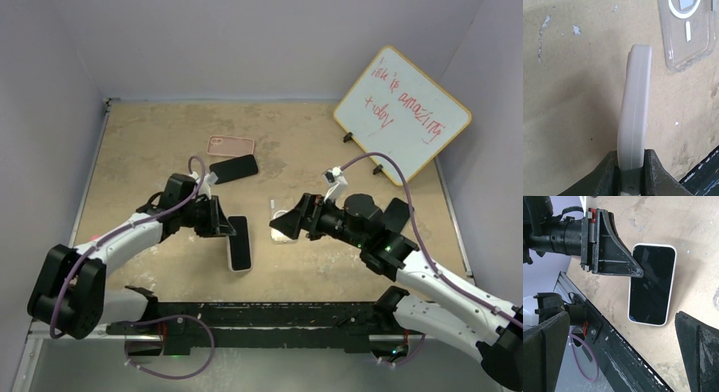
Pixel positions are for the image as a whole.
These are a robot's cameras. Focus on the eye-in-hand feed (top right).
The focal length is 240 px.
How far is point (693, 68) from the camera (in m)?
0.277
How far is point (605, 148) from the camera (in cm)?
22.2
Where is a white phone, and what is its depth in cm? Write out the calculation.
Position in the image: (634, 106)
Endpoints: (618, 136), (645, 138)
Apparent size = √((645 - 618)² + (138 - 136)²) = 27 px
Real size ≈ 1.2 cm
Depth = focal length × real size / apparent size = 240 × 1.2 / 27 = 10.7 cm
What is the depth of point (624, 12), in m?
0.190
